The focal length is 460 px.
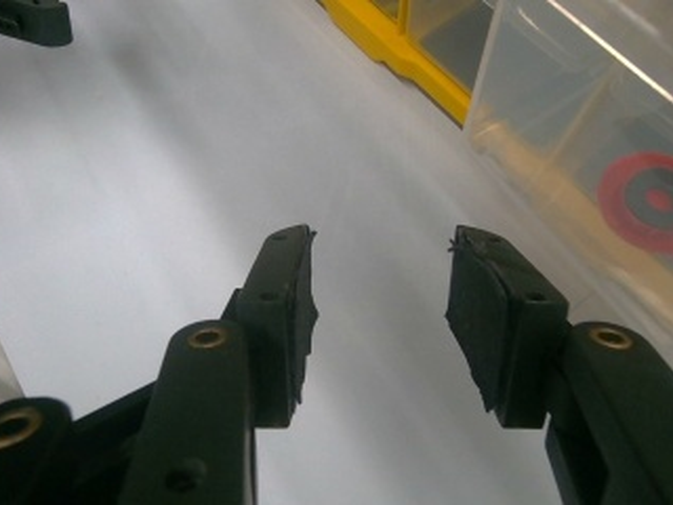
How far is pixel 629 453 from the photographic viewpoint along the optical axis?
50mm

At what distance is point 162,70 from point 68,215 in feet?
0.38

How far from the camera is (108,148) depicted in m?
0.28

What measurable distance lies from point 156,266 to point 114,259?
0.02 metres

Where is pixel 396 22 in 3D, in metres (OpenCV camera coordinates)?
(0.037, -0.141, 0.278)

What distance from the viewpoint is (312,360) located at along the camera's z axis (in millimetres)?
229

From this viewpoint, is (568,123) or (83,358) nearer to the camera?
(568,123)

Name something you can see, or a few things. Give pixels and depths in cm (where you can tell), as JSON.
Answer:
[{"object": "drawer", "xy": [638, 135], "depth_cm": 18.3}, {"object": "red ring", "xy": [659, 198]}]

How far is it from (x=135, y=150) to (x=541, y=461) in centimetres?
27.9

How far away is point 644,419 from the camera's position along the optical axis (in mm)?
54

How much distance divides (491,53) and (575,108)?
0.158 feet

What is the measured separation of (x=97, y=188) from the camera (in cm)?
27.2

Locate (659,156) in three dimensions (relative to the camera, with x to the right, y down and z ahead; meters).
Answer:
(0.130, -0.039, 0.180)

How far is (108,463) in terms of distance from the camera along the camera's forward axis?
62mm

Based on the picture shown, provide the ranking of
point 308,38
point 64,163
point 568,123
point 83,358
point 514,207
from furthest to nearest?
point 308,38
point 64,163
point 514,207
point 83,358
point 568,123

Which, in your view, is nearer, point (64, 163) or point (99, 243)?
point (99, 243)

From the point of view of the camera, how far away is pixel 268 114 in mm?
289

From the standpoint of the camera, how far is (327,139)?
28.0 cm
